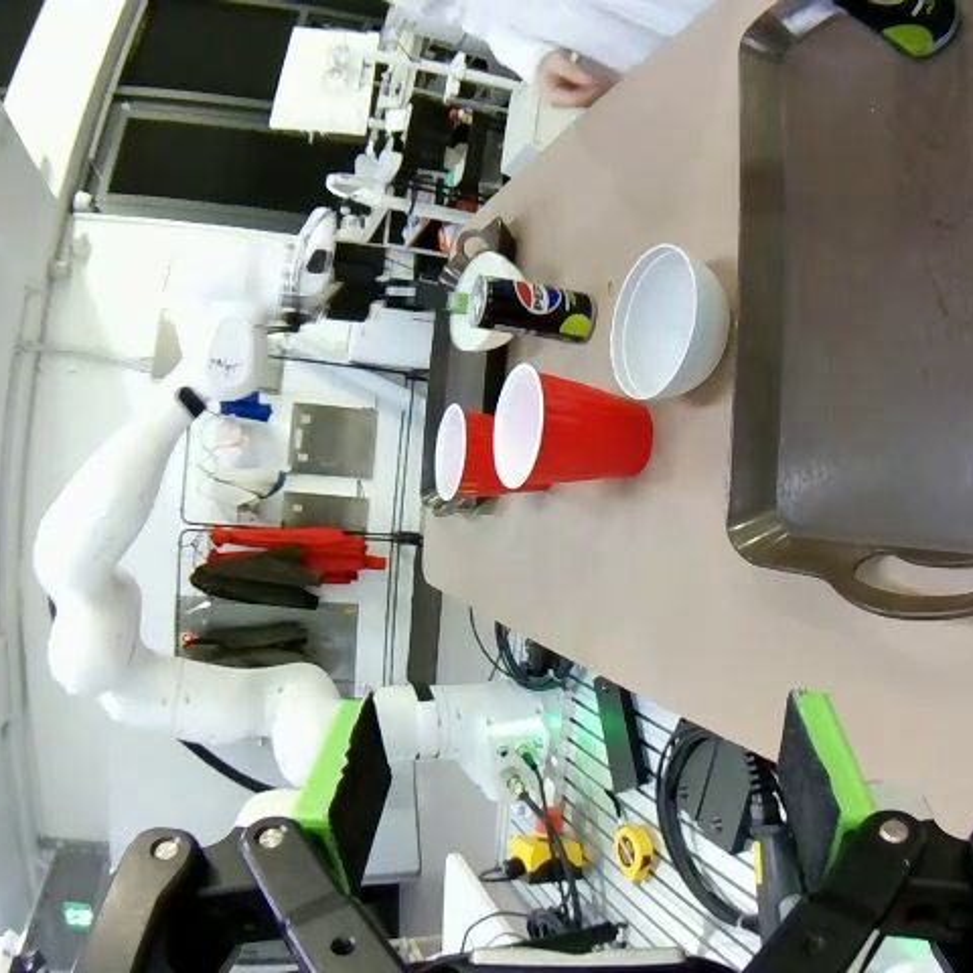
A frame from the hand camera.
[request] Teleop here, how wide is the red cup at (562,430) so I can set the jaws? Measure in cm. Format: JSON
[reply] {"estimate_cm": 7.7}
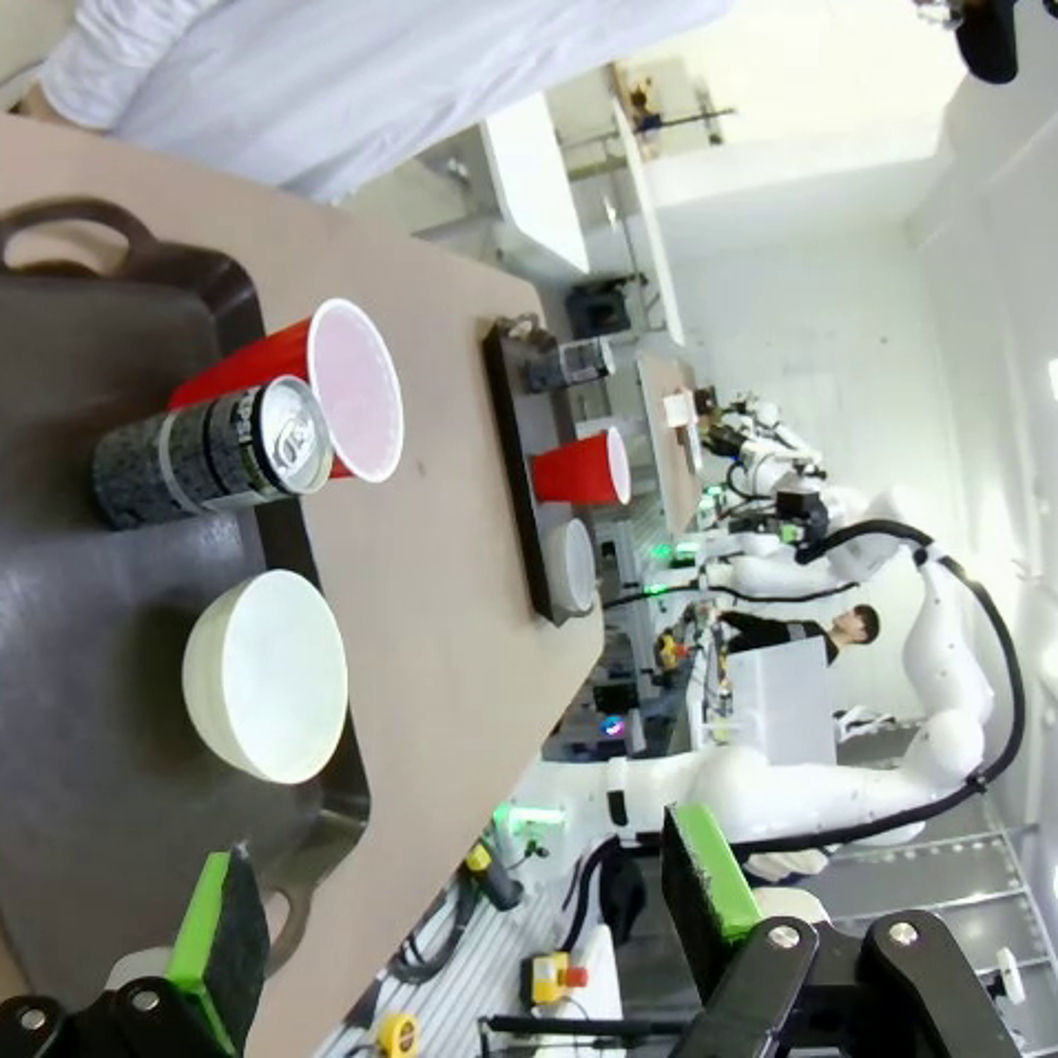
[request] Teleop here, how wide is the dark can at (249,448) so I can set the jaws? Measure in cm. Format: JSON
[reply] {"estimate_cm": 4.8}
